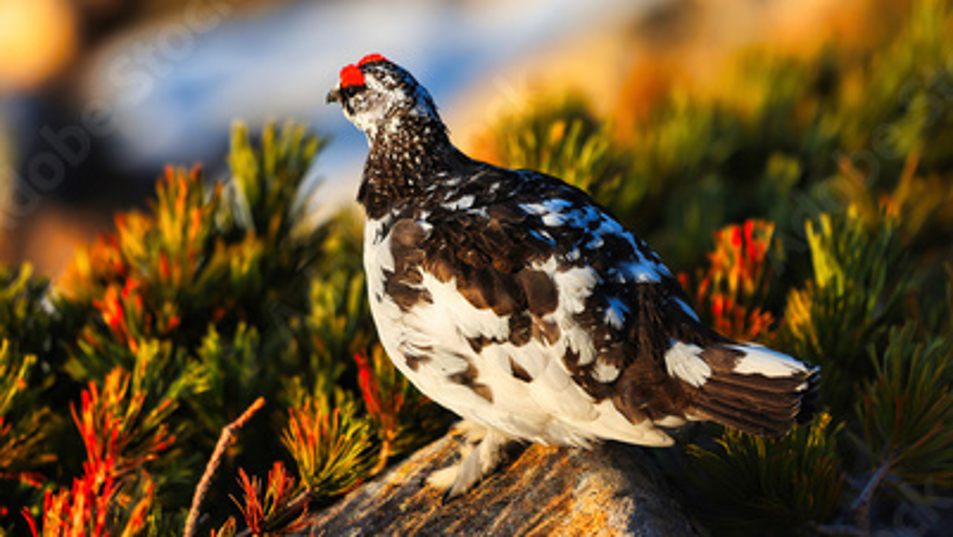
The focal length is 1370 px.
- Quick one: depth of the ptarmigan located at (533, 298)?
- 77.6 centimeters or so.
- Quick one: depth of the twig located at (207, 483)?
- 68.8 centimeters or so.
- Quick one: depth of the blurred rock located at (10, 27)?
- 299.8 centimeters or so.
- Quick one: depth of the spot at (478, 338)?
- 77.5 centimeters or so.
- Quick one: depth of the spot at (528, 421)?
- 78.3 centimeters or so.
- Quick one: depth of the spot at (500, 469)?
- 83.0 centimeters or so.
